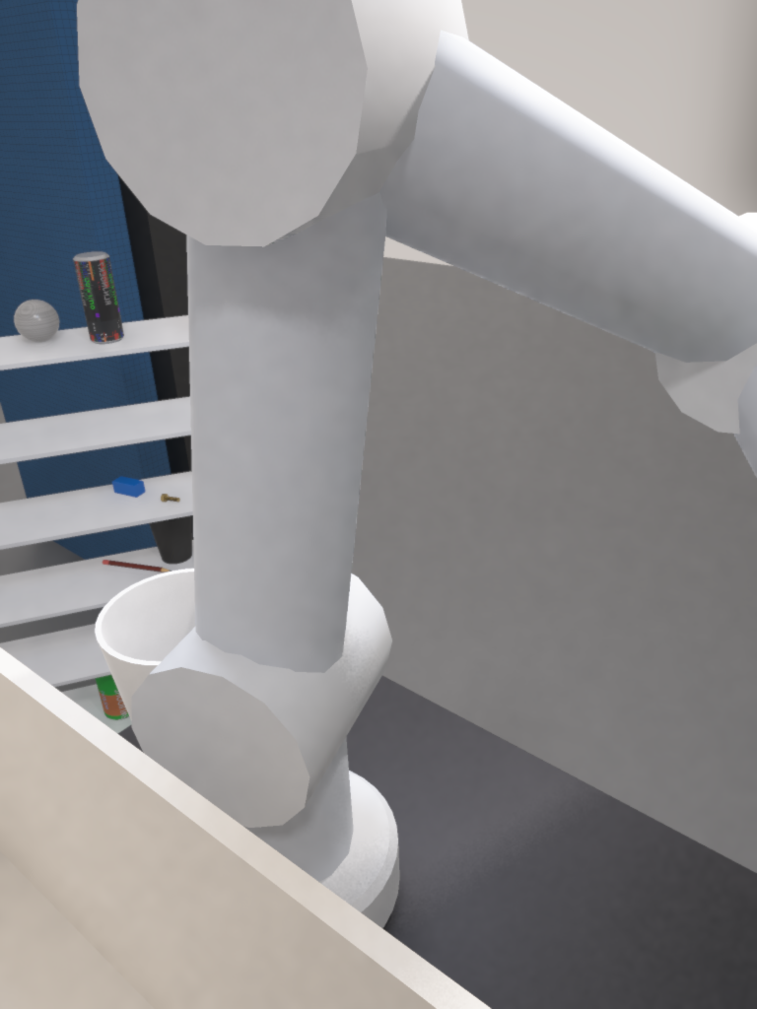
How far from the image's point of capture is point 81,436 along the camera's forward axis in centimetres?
134.0

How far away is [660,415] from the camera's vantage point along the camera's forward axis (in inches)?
113.30

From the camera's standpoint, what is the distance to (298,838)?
0.36 m

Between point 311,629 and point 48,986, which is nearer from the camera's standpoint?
point 311,629

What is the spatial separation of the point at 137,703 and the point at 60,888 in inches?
5.20

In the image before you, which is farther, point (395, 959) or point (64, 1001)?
point (64, 1001)

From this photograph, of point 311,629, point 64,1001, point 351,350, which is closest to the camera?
point 351,350

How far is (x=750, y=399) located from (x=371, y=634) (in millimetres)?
194

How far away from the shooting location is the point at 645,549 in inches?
82.28

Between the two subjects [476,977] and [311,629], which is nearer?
[311,629]

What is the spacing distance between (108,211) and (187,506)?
1.971 ft

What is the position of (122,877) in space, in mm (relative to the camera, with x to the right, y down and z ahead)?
(-100, 146, 317)

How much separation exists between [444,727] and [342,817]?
14.9 cm

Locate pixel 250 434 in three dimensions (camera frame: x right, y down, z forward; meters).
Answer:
(-0.041, -0.023, 0.262)

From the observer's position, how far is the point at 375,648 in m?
0.36

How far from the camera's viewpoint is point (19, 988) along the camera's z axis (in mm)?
374

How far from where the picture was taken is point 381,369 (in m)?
3.45

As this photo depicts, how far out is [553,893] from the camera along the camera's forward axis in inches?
16.15

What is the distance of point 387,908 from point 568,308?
292mm

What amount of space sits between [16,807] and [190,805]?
177 mm

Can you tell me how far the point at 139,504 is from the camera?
143.9 cm

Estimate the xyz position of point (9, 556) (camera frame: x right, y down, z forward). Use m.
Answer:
(-0.997, 0.140, 2.187)

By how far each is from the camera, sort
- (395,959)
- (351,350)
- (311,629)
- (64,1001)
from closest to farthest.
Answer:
(395,959) < (351,350) < (311,629) < (64,1001)
